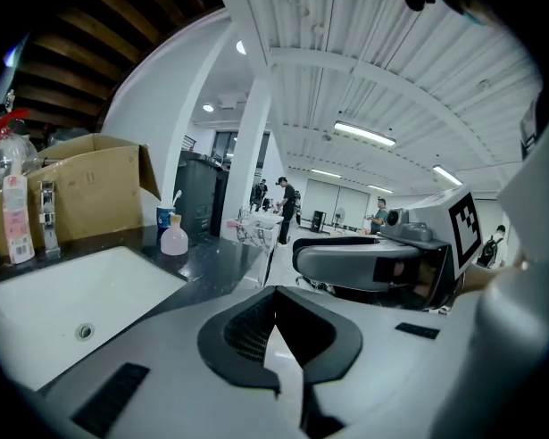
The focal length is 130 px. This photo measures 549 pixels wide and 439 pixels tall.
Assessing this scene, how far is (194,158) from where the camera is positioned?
0.924 metres

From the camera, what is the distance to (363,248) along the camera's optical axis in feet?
0.286

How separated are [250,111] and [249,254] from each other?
1.724 meters

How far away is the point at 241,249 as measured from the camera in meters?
0.473

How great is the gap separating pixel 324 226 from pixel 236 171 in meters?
3.784

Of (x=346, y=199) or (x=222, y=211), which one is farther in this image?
(x=346, y=199)

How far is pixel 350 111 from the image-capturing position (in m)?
1.809

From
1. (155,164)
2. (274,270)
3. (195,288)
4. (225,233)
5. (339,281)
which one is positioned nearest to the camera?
(339,281)

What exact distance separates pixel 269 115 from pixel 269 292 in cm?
294.5

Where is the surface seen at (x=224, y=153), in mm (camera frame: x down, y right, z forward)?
(-2388, -1785, 4343)

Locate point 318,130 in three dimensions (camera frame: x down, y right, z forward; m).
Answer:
(-2.123, 1.050, 2.783)

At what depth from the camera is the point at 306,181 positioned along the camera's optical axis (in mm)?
4412

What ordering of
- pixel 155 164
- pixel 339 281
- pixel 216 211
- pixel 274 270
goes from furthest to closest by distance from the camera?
pixel 274 270, pixel 216 211, pixel 155 164, pixel 339 281

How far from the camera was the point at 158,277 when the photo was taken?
0.728 ft

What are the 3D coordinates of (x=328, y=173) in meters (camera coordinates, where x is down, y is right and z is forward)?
(-1.552, 1.809, 4.228)

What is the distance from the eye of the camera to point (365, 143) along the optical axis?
2686 millimetres

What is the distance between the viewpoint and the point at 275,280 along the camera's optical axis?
1.764 meters

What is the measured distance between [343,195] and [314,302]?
490.4 cm

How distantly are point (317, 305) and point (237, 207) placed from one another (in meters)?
1.509

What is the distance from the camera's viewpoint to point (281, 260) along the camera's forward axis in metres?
2.477

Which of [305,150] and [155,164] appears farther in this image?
[305,150]

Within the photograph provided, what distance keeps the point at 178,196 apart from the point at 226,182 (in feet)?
3.969

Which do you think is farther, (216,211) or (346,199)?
(346,199)
